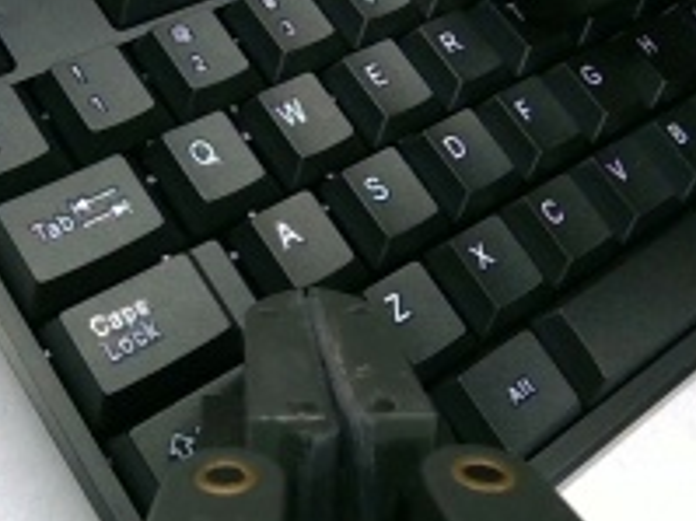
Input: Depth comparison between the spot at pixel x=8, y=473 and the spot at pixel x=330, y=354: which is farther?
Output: the spot at pixel x=8, y=473
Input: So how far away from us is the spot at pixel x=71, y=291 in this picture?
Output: 10.8 cm
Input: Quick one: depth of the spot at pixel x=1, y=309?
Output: 10.4 cm
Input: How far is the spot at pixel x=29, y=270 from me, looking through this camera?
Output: 10.4 cm
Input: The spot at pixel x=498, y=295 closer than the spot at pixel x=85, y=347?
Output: no
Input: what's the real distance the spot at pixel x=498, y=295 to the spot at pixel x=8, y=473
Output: 8.4 cm
